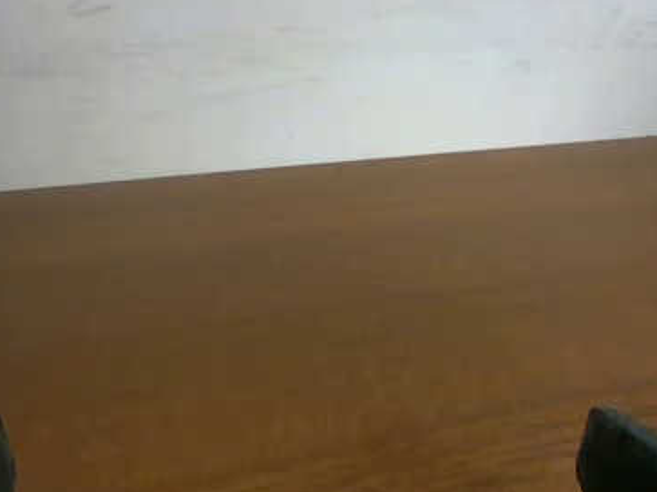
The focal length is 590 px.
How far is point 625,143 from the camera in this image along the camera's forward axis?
0.725m

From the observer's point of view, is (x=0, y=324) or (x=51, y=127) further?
(x=51, y=127)

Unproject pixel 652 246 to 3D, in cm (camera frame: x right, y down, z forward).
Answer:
(27.6, 0.1, 51.2)

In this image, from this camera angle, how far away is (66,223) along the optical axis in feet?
1.706

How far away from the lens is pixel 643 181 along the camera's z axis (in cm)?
62.9

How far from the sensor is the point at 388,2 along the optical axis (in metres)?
0.588

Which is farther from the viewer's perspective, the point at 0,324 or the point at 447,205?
the point at 447,205

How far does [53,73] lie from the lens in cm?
53.5

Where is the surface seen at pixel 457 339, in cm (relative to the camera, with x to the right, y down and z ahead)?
(8.5, 6.2, 39.8)

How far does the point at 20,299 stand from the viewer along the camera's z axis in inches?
16.54

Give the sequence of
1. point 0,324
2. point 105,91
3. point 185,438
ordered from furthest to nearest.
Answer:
point 105,91
point 0,324
point 185,438

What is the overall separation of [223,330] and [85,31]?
1.063 ft

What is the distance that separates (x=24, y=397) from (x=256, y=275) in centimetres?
18.3

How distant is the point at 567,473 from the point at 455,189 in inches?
13.60

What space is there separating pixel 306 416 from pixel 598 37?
56.9 centimetres

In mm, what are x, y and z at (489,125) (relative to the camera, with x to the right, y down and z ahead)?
(186, -139, 687)

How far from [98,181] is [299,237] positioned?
9.36 inches

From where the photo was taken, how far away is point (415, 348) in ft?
1.276

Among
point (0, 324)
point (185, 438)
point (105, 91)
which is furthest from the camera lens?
point (105, 91)

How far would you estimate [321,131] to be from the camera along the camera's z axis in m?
0.635

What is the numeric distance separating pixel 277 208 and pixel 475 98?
0.894ft

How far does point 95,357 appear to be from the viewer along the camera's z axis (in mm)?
369

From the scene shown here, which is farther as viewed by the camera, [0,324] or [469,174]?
[469,174]
